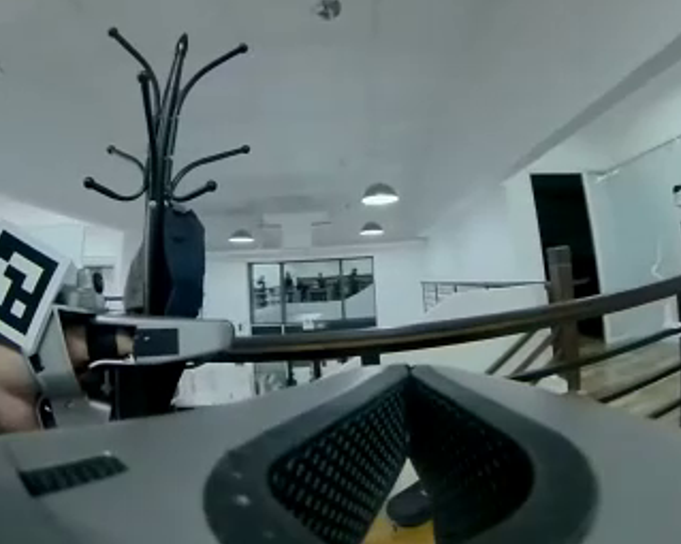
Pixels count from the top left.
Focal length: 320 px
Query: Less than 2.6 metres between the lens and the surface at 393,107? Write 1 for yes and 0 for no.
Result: 0
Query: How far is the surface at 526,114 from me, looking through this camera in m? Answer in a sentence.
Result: It's 2.21 metres away.
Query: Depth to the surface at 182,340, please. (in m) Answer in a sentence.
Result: That's 0.24 metres.
